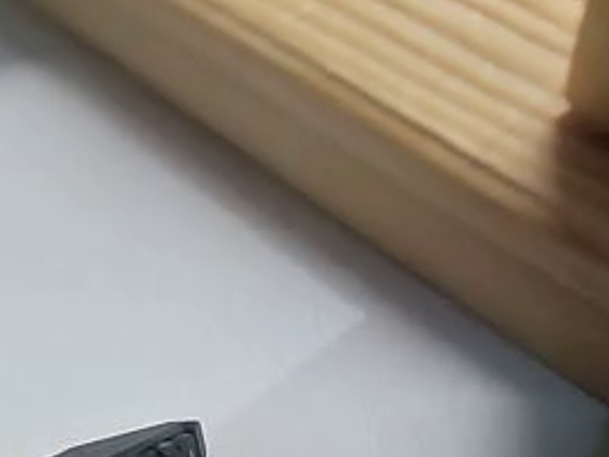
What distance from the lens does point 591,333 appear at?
91 mm

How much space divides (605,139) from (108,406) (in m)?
0.08

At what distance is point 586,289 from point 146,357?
0.220 feet

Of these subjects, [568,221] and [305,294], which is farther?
[305,294]

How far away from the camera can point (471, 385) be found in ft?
0.34

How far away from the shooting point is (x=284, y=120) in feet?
0.40

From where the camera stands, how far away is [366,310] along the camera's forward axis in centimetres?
11.4

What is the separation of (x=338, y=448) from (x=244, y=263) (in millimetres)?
38

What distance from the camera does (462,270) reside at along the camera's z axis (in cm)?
10.7

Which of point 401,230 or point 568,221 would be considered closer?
point 568,221

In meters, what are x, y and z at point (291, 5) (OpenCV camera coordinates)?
(-0.001, -0.033, 0.121)

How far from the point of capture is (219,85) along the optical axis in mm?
132

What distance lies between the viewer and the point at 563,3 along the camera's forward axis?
114 mm

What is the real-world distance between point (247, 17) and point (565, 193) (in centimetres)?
5.8

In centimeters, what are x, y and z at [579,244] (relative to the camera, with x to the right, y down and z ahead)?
(3.3, 0.2, 8.4)

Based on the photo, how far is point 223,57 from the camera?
0.413ft

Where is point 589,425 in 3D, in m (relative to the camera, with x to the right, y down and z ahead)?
(0.041, 0.028, 0.096)

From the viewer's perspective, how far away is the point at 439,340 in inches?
4.26

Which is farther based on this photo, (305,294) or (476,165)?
(305,294)

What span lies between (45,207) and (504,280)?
0.08 m

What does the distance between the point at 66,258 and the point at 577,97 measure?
0.09 meters
